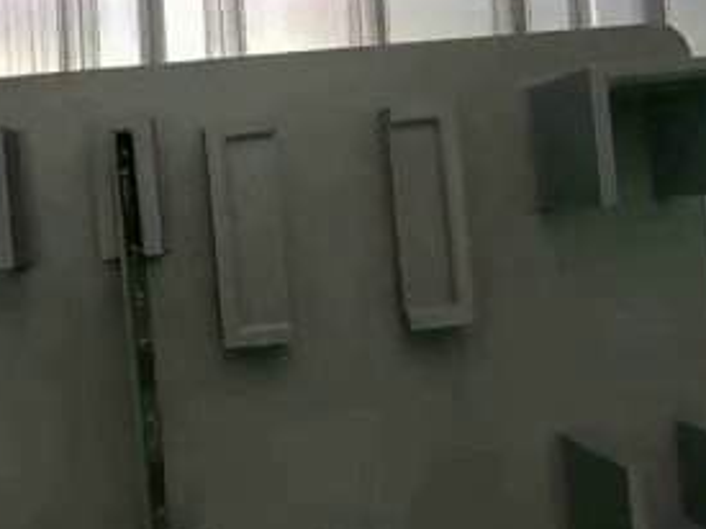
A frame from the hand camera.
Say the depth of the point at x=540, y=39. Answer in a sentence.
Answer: It's about 281 mm away.
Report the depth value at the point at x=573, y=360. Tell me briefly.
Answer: Roughly 285 mm.
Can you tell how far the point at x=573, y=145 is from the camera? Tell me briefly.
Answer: Close to 256 mm.
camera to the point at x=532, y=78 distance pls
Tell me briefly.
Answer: Around 280 mm.
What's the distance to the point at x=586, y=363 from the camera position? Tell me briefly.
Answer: Somewhere near 286 mm.
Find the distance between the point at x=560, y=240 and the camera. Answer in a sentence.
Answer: It's 283 mm away.
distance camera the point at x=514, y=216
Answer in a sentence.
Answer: I'd estimate 280 mm.
